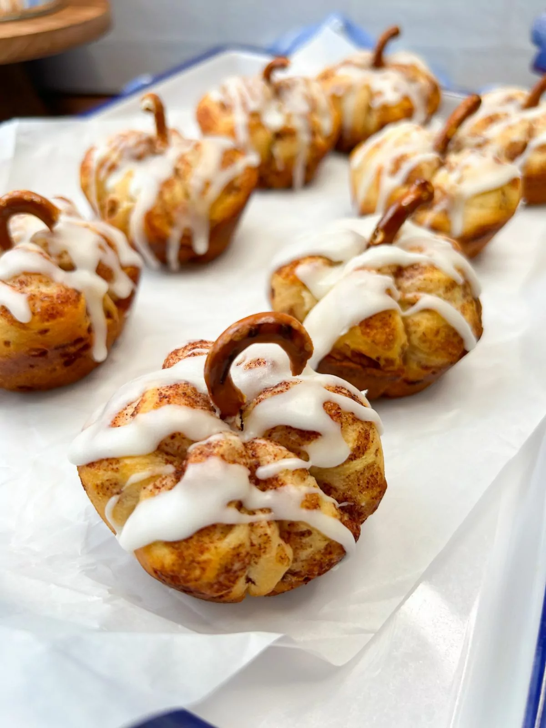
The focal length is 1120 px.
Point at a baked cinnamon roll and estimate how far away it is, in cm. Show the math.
Pixel: (235, 464)
Edge pixels: (83, 486), (378, 442)
Apparent span = sqrt((378 - 83)**2 + (486 - 442)**2) = 298 px
Real span ~ 7.3 cm
Distance = focal length * real span / apparent span = 1120 * 7.3 / 298 = 27.4 cm
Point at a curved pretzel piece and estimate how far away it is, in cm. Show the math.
Pixel: (245, 339)
Edge pixels: (207, 386), (298, 321)
Apparent span = sqrt((298 - 207)**2 + (386 - 321)**2) = 112 px
Real span ~ 2.7 cm
Distance = focal length * real span / apparent span = 1120 * 2.7 / 112 = 27.0 cm
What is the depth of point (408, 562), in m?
0.300
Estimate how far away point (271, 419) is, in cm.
28.0
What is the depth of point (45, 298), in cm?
33.3
